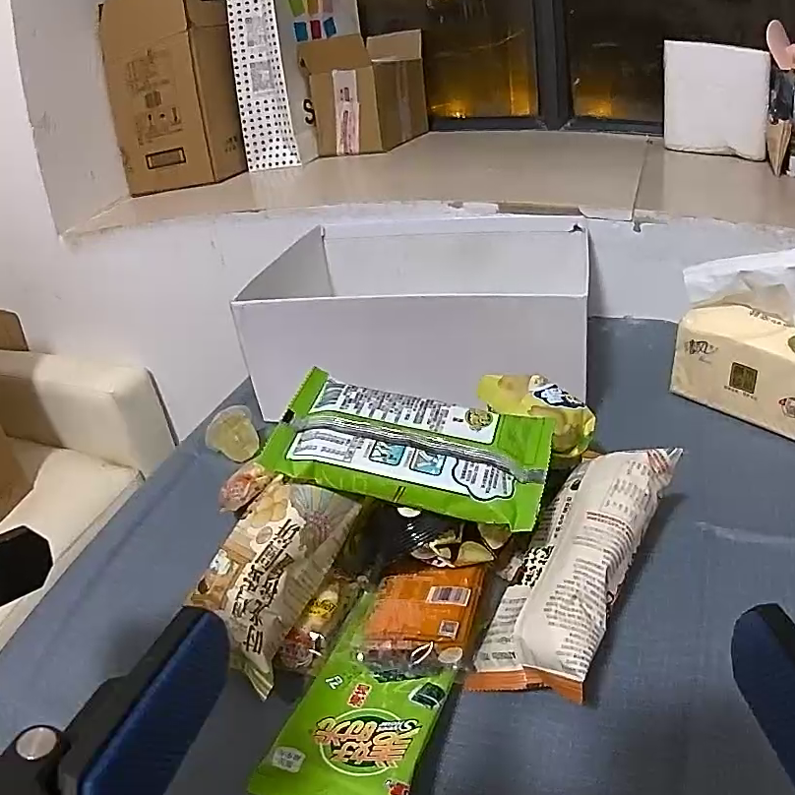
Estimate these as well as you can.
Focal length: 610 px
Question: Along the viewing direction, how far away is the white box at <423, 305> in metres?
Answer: Its depth is about 0.434 m.

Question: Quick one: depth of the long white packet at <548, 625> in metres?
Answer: It's about 0.277 m away.

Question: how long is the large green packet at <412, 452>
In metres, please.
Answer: I'd say 0.150 m.

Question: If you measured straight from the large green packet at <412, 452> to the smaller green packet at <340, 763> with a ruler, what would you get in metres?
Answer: ~0.163 m

